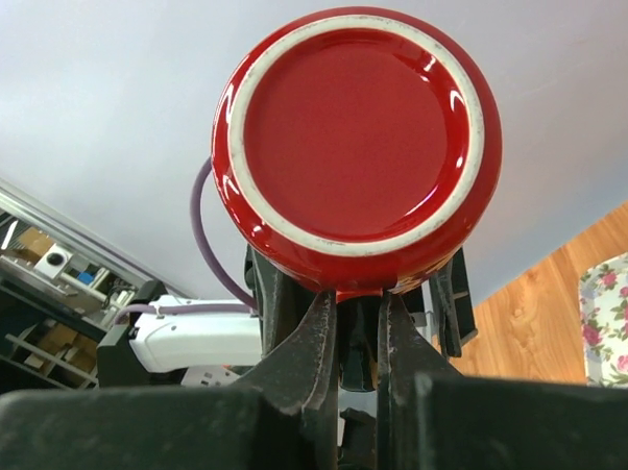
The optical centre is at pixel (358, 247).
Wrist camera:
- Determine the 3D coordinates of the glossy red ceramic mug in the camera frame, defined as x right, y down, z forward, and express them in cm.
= (0.0, -3.3, 12.2)
